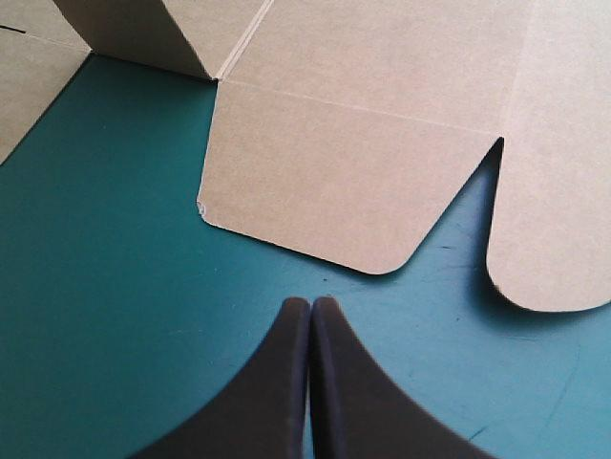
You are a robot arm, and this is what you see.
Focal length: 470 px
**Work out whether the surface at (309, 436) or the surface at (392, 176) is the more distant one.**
I think the surface at (392, 176).

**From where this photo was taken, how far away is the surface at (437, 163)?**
Estimated at 27.5 cm.

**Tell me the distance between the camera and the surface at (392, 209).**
About 26.2 cm from the camera.

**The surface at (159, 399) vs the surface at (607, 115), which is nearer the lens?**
I'd say the surface at (159, 399).

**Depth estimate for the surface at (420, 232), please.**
Estimated at 25.4 cm.

